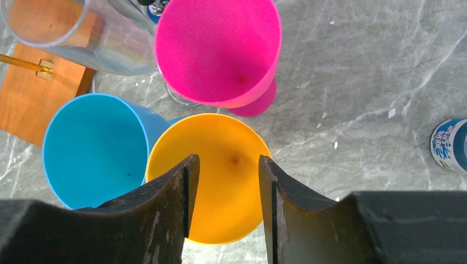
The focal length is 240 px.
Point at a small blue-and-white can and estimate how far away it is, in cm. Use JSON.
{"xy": [451, 146], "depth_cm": 24.2}
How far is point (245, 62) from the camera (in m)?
0.239
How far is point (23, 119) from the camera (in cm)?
33.9
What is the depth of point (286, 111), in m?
0.304
